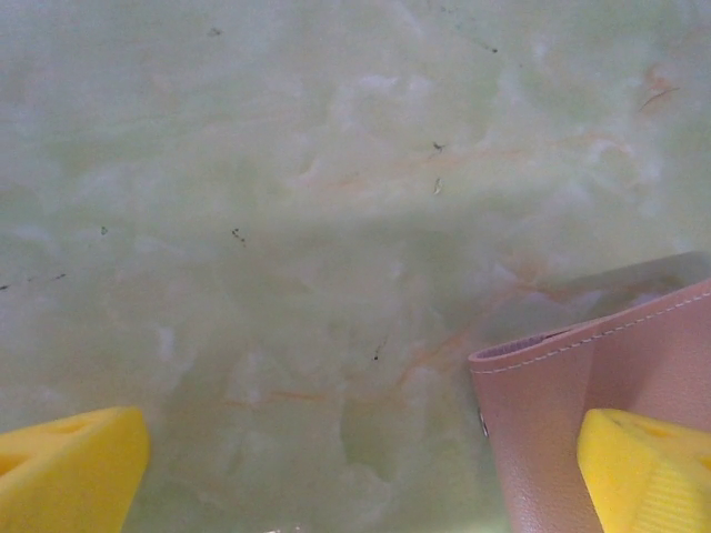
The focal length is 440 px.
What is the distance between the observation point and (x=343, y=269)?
0.104 m

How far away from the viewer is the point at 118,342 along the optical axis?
95 millimetres

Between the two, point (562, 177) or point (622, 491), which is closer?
point (622, 491)

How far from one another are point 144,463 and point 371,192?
3.09 inches

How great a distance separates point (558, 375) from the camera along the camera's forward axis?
0.096m

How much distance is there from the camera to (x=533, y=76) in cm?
11.3

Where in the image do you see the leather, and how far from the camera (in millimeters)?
(589, 383), 97 millimeters

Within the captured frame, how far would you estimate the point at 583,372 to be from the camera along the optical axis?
0.097m

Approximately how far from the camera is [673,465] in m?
0.065

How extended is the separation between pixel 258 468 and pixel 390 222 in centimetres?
6.4

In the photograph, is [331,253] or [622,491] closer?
[622,491]

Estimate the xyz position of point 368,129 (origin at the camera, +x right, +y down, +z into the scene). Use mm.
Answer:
(3, -33, 106)

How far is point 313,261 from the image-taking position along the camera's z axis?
0.103 m

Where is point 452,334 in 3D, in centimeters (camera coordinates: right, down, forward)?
(2.4, 1.7, 10.7)

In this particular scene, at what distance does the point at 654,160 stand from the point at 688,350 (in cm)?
5.1

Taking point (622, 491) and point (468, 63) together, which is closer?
point (622, 491)

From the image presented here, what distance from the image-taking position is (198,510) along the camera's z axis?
0.096 metres

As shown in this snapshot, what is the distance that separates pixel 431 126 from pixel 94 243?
83 millimetres
